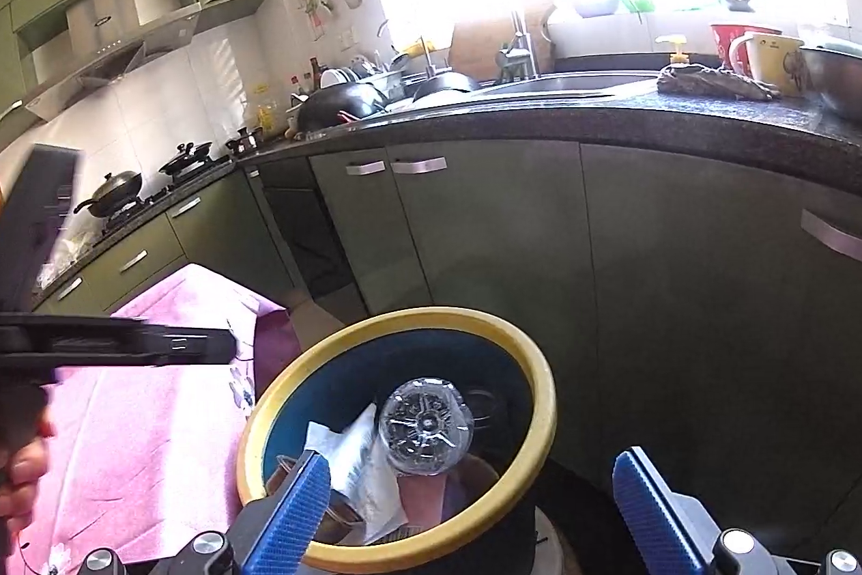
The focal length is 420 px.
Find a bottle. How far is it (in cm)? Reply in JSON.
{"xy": [426, 427], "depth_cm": 27.2}
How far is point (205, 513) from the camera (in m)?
0.210
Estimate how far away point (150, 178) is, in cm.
162.3
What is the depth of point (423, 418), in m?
0.274
